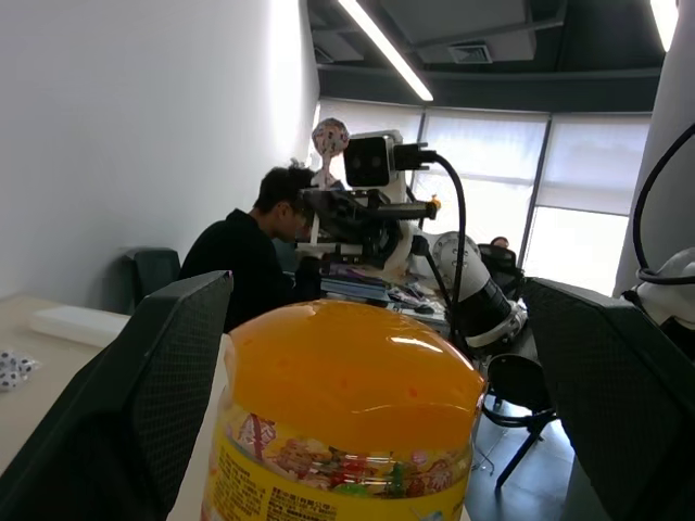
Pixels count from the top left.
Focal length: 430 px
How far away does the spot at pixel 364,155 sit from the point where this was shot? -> approximately 38.2 cm
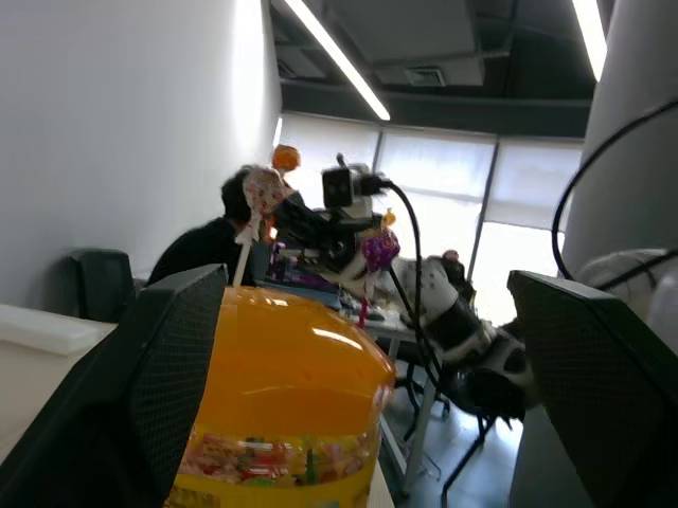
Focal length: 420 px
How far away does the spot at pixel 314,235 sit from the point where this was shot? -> approximately 39.2 cm
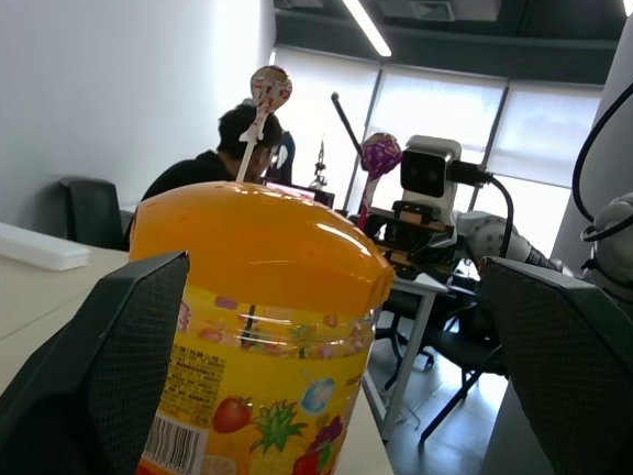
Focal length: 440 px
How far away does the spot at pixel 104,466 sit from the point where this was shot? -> approximately 6.3 cm
